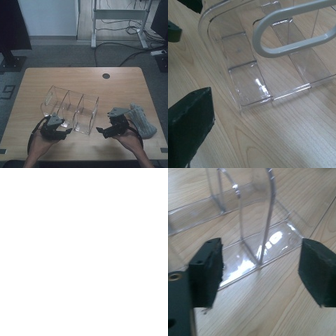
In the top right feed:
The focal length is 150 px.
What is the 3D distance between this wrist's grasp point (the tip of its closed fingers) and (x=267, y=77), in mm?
121

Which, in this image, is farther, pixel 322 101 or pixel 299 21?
pixel 299 21

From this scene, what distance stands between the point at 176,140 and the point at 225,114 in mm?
148

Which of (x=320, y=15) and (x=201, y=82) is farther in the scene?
(x=320, y=15)

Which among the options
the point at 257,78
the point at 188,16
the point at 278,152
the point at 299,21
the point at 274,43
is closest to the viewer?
the point at 278,152

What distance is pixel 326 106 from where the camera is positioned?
192mm

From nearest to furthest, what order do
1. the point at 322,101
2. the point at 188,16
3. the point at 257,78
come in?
1. the point at 322,101
2. the point at 257,78
3. the point at 188,16

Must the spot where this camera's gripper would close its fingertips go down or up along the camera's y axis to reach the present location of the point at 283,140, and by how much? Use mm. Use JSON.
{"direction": "down", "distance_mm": 61}

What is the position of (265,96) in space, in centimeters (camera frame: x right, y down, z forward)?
(2.0, 1.8, 21.4)

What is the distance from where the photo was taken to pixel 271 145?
0.178 m

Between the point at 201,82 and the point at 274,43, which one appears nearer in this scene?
the point at 201,82

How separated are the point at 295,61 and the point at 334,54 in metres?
0.066

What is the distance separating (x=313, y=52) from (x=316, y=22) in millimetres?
81

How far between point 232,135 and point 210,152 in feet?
0.102

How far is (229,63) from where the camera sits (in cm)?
25.8

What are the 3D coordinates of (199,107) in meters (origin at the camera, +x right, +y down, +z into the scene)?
(-0.025, 0.012, 0.078)

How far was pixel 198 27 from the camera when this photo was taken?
32.0 centimetres

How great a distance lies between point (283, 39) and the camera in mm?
270

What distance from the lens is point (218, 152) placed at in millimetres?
185

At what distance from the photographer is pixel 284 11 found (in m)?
0.124

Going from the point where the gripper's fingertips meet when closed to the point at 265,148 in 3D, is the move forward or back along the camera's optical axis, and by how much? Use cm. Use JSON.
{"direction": "forward", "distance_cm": 6.7}

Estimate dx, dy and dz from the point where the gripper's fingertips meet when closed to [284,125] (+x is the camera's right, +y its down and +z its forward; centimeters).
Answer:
(1.8, 4.5, 7.8)

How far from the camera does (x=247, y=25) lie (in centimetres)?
30.5

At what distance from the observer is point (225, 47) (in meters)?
0.280

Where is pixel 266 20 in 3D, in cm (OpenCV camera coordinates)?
(1.2, -5.3, 12.6)

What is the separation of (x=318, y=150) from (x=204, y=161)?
13.3 centimetres
